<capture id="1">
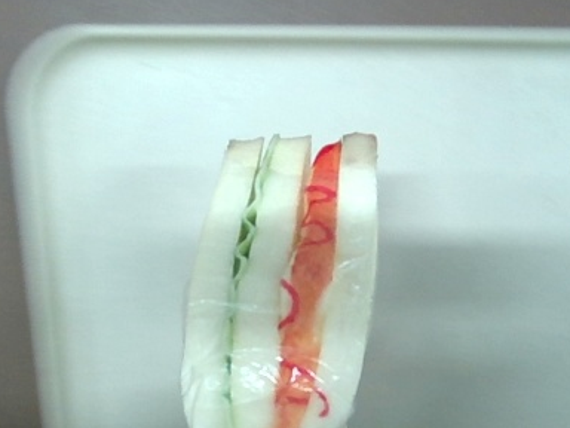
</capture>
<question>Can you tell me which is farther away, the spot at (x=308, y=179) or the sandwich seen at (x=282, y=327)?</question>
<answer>The spot at (x=308, y=179).</answer>
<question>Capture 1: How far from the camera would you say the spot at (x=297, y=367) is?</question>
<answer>122 millimetres.</answer>
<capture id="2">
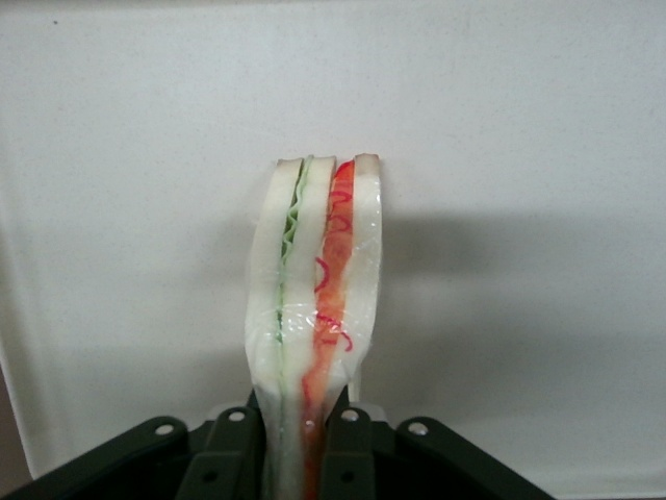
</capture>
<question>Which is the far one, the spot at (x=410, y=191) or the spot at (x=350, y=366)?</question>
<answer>The spot at (x=410, y=191).</answer>
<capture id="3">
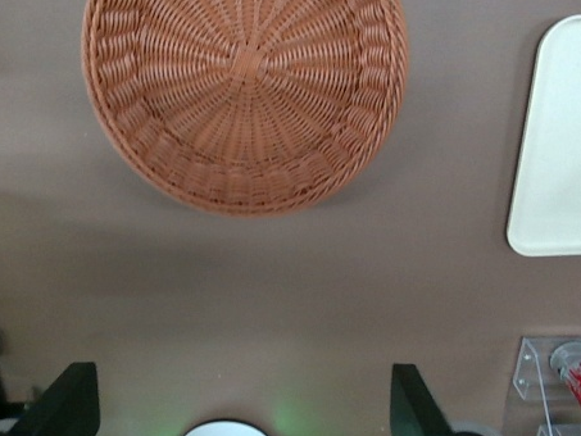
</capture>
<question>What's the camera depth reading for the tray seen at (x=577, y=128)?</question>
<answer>531 millimetres.</answer>
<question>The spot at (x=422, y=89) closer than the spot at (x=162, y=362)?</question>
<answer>Yes.</answer>
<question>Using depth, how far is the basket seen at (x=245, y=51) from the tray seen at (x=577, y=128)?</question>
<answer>360 millimetres.</answer>
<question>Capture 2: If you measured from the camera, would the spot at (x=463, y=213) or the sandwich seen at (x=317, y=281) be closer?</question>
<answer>The sandwich seen at (x=317, y=281).</answer>
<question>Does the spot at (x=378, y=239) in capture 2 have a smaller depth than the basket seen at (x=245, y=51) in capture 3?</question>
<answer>Yes.</answer>
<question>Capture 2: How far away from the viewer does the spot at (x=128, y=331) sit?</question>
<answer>209 millimetres.</answer>
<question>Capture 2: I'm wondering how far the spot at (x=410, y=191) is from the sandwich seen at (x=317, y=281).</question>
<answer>82 millimetres.</answer>
